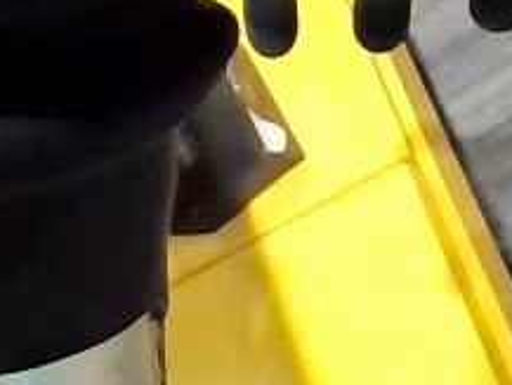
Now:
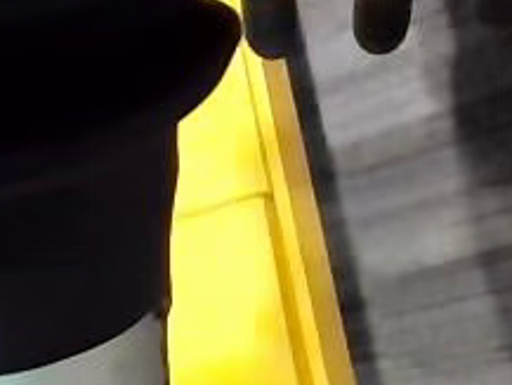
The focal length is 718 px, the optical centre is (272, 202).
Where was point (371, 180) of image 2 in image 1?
[498, 140]
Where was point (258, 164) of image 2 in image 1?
[396, 133]
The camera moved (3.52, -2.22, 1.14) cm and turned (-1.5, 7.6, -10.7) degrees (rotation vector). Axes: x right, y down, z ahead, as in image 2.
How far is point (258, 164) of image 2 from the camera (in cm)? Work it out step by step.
Same point in image 1: (396, 133)
Lens distortion: small
With the camera's turn undone = (396, 133) rotated by (1.5, -7.6, 10.7) degrees = (312, 130)
Disparity in x = 312 - 258 = 54 px
Pixels from centre = 312 - 272 = 40 px
Depth = (focal length * move right - pixels from centre * move ahead) / disparity = (718 * 3.52 - 40 * 1.14) / 54 = (2527.36 - 45.6) / 54 = 2481.76 / 54 = 46.0 cm
